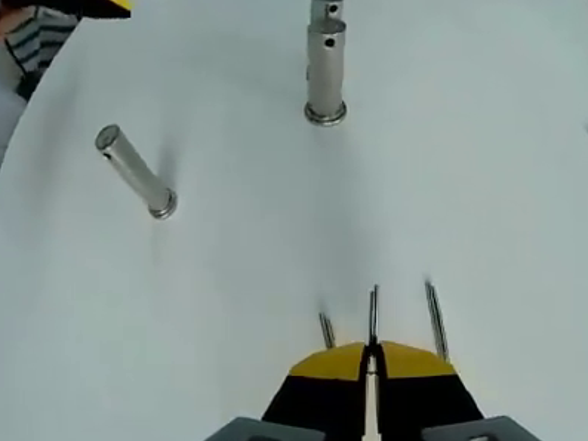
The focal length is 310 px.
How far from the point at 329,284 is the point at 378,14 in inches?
10.04

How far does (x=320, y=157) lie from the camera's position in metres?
0.179

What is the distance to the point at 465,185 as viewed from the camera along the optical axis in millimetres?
164

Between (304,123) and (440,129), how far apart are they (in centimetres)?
8.9

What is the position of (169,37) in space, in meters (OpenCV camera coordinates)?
(-0.131, -0.172, 0.251)

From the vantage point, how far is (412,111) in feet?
0.621

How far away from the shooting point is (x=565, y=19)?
270mm

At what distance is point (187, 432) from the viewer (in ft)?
0.403

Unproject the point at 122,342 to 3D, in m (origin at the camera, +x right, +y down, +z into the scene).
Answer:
(-0.097, 0.066, 0.143)

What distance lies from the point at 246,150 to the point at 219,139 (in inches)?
0.81

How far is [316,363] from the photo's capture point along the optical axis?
0.095 m

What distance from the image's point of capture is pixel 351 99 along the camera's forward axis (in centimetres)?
19.6

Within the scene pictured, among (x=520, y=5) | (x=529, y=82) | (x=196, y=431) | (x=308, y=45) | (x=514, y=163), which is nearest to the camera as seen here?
(x=196, y=431)

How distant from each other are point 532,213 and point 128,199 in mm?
253

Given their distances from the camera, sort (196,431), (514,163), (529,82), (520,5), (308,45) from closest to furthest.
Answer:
(196,431) → (308,45) → (514,163) → (529,82) → (520,5)

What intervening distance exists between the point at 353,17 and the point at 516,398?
0.320 metres

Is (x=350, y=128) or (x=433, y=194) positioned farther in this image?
(x=350, y=128)

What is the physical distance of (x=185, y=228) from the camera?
167 millimetres

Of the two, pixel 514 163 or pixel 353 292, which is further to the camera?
pixel 514 163

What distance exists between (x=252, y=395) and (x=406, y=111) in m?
0.191

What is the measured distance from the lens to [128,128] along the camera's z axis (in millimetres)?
204

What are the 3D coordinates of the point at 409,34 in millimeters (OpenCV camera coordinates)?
(96, -166, 229)

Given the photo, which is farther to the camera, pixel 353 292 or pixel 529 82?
pixel 529 82
